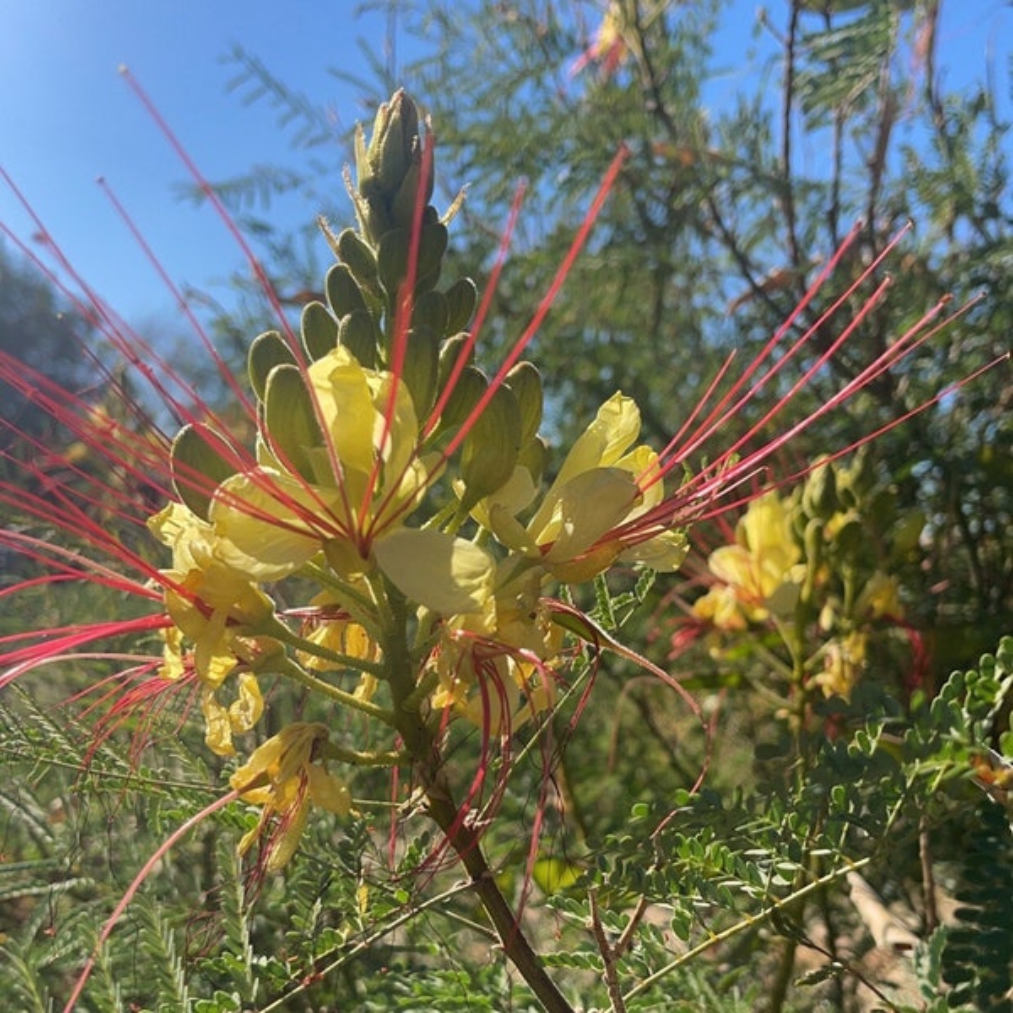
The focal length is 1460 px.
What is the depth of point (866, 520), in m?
0.475
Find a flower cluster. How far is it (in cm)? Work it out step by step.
Position in the image: (812, 574)
Edges: (720, 655), (882, 490)
Apparent size = √((882 - 720)² + (655 - 490)²) = 231 px
True size ≈ 7.5 cm
Distance from the camera = focal length × true size / apparent size = 1460 × 7.5 / 231 = 47.4 cm
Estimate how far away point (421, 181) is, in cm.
28.9
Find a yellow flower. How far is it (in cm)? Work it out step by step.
Position in the image: (590, 503)
Edges: (517, 551), (657, 460)
Apparent size = √((657 - 517)² + (551 - 460)²) = 167 px
True size ≈ 3.2 cm
Distance from the camera = focal length × true size / apparent size = 1460 × 3.2 / 167 = 28.0 cm
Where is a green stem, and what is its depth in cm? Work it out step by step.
Position in the image: (330, 691)
Edges: (272, 660), (395, 723)
Apparent size = √((395 - 272)² + (723 - 660)²) = 138 px
True size ≈ 2.7 cm
Distance from the camera = focal length × true size / apparent size = 1460 × 2.7 / 138 = 28.6 cm
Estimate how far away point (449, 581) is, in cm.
25.9
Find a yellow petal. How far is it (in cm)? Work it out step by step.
Position in the image: (436, 569)
Edges: (375, 546), (490, 591)
Apparent size = √((490 - 375)² + (591 - 546)²) = 123 px
True size ≈ 2.2 cm
Distance from the camera = focal length × true size / apparent size = 1460 × 2.2 / 123 = 26.1 cm
